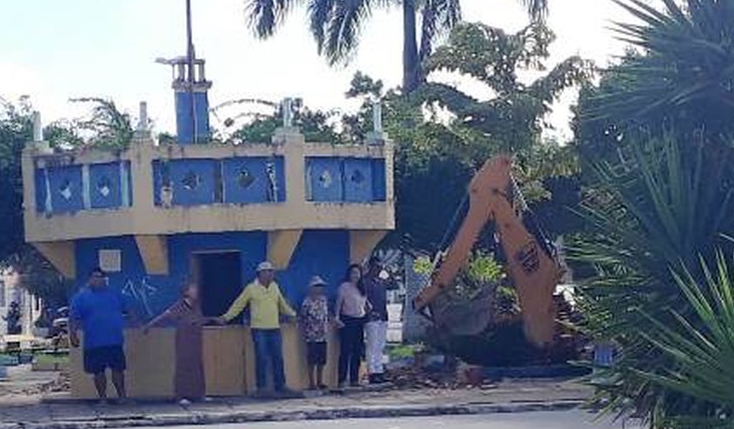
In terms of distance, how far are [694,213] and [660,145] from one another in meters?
0.78

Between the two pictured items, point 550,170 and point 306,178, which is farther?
point 550,170

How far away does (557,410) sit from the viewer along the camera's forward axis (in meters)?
20.0

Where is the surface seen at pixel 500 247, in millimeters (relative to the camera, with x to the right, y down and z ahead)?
(1992, 494, 25461)

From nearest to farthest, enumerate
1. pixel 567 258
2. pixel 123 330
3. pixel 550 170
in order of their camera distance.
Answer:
1. pixel 567 258
2. pixel 123 330
3. pixel 550 170

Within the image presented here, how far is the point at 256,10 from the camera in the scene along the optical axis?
38605 mm

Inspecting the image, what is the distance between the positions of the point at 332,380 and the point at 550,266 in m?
3.72

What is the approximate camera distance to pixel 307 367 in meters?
22.9

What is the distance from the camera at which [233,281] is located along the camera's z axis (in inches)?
933

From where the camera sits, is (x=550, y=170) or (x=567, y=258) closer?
(x=567, y=258)

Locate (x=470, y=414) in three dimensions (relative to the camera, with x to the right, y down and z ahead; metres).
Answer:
(1.21, 2.34, 19.89)

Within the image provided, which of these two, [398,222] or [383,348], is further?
[398,222]

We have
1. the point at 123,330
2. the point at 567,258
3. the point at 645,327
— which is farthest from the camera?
the point at 123,330

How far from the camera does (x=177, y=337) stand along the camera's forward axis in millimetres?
22324

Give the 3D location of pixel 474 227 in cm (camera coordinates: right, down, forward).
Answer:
(153, 19, 2430)

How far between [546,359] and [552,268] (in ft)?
4.61

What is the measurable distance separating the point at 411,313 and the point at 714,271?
27.5 meters

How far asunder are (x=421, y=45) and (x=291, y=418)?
19879mm

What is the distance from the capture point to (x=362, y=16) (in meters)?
38.2

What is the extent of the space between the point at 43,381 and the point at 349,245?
8197 millimetres

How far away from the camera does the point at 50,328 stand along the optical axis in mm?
51530

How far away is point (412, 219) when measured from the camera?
32.2m

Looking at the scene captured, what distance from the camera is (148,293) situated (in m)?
23.1
